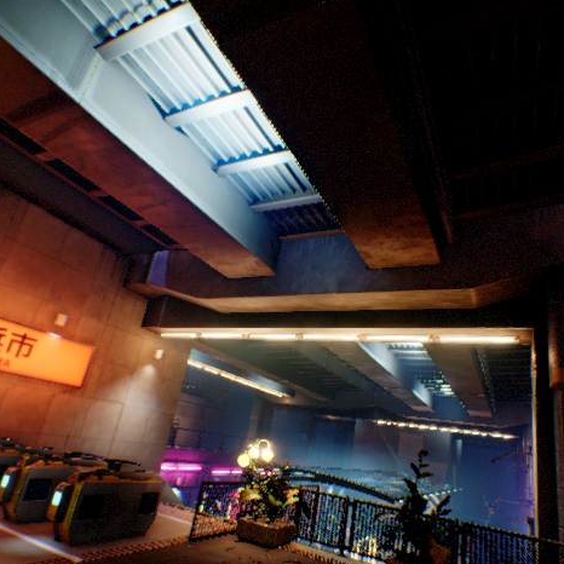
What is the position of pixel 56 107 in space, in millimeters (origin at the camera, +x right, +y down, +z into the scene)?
(-4237, -3262, 8197)

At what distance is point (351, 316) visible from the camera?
42.0 feet

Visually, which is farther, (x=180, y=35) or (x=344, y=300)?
(x=344, y=300)

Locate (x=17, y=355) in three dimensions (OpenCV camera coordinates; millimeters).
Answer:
(-8691, 2524, 13524)

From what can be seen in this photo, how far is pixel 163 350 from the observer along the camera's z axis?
1887 centimetres

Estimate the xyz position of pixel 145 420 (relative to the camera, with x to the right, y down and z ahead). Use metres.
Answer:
(-6.10, 6.38, 17.66)

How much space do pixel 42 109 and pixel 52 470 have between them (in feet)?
24.0

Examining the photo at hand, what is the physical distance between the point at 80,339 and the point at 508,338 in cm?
1520

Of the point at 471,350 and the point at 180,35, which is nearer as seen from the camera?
the point at 180,35

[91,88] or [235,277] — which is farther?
[235,277]

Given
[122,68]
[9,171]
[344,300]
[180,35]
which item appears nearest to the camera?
[180,35]

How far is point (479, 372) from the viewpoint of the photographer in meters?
22.6

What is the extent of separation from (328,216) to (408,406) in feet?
108

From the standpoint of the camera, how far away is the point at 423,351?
911 inches

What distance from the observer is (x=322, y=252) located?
12739 mm

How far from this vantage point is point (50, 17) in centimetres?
769

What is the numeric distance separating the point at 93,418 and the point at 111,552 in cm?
1007

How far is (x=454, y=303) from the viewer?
1082 cm

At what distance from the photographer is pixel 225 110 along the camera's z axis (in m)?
9.01

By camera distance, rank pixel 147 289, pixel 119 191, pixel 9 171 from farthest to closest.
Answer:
pixel 147 289 → pixel 9 171 → pixel 119 191

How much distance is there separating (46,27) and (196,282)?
880cm

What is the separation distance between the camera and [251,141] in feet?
33.0

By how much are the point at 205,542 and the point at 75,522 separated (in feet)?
8.70
